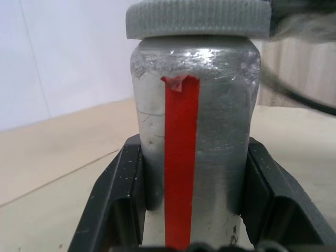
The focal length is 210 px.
So how far away from us is the jar at (x=194, y=146) in this picture? Answer: Somewhere near 6.2 cm.
If I'm looking through this camera, how far away is the surface at (x=170, y=178)? Answer: It's 6.7 cm away.
What is the distance between the camera and the ribbed lid at (x=198, y=18)? Answer: I'd say 5.5 cm.
Which of these is closer to the viewer: the surface at (x=152, y=237) or the surface at (x=163, y=100)? Answer: That's the surface at (x=163, y=100).
I'm checking: the surface at (x=247, y=195) further than 15 cm from the camera? Yes or no? Answer: No.
